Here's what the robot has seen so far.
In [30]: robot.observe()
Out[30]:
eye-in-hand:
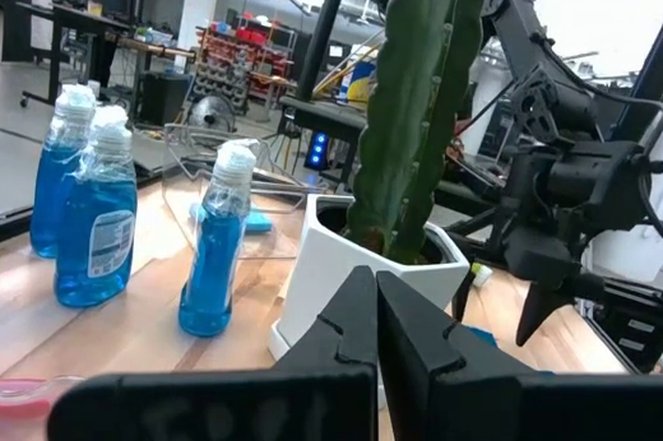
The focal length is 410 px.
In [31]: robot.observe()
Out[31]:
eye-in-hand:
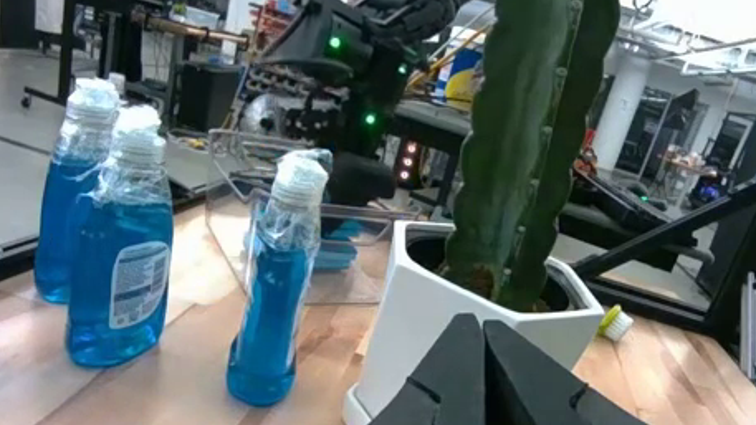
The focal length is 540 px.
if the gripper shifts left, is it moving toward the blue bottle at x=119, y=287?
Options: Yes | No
Yes
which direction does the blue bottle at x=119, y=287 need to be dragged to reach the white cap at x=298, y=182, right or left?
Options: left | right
right
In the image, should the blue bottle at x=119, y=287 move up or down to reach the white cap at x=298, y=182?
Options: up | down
up
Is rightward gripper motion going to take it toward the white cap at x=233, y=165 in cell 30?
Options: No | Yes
No
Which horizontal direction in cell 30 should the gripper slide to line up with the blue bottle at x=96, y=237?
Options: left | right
left
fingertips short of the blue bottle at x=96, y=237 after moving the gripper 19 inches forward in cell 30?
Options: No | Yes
No
